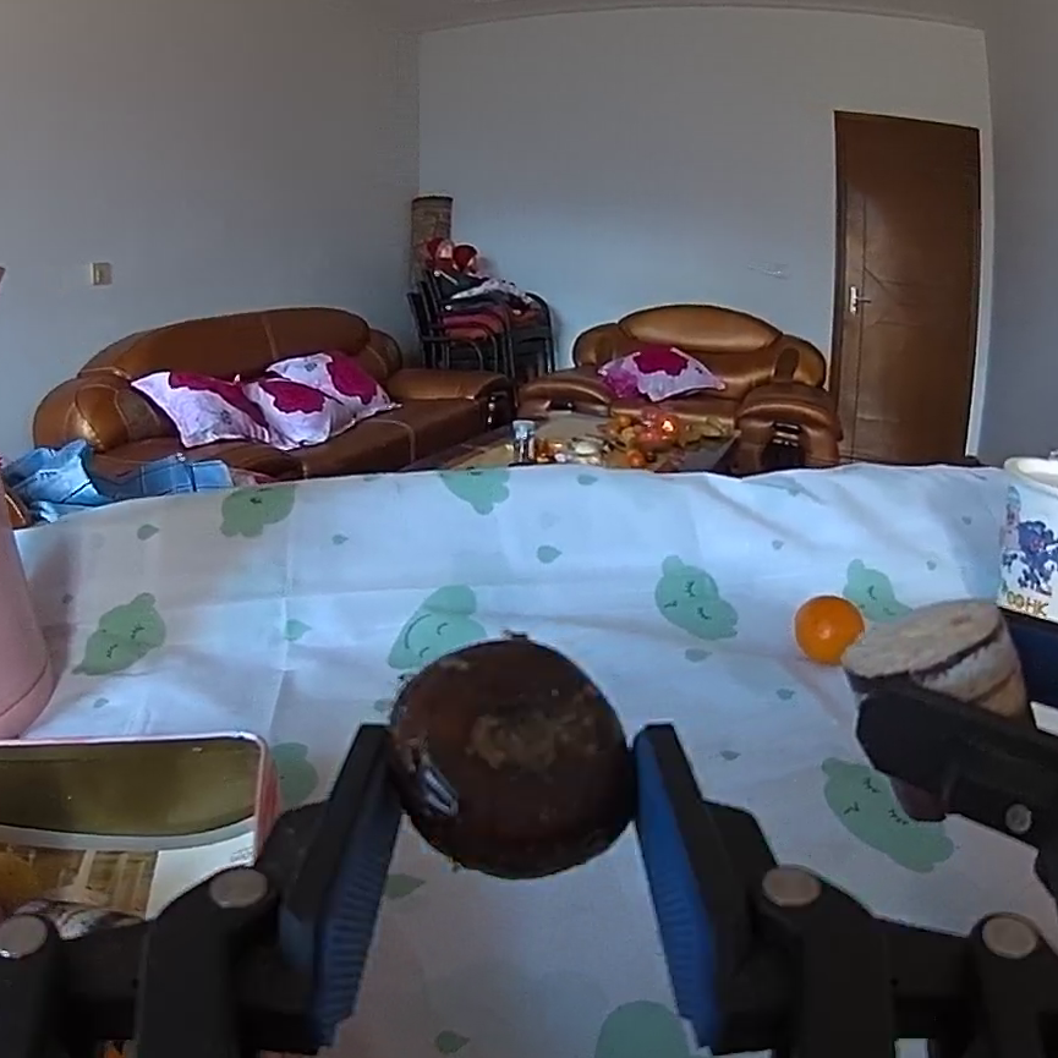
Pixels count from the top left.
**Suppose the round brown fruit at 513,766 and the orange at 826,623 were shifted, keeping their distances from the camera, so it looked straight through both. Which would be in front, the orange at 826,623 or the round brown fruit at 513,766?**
the round brown fruit

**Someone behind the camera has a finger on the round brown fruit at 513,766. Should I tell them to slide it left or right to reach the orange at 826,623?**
right

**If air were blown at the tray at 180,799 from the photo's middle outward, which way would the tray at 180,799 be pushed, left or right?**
left

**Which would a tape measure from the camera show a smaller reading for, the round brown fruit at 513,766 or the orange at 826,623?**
the round brown fruit

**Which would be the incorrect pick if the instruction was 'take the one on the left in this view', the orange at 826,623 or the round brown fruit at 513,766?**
the orange

